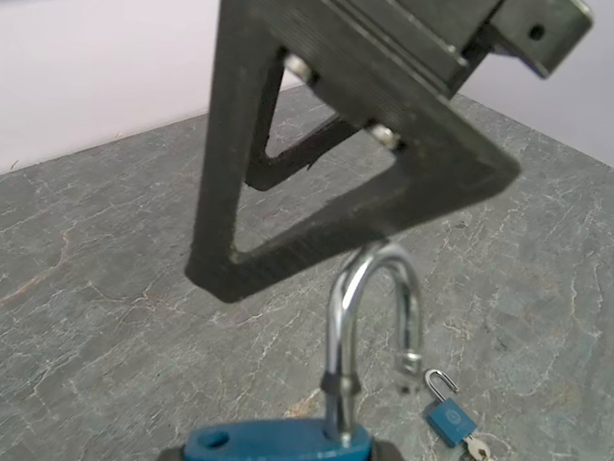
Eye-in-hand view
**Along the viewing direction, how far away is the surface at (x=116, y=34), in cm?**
53.3 cm.

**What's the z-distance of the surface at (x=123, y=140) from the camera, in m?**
0.562 m.

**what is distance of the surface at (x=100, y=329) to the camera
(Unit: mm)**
359 mm.

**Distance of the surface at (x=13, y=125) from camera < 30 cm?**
No.

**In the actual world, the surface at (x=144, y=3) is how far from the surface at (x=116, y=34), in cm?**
5.1 cm.

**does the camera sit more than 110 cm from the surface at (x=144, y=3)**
No.

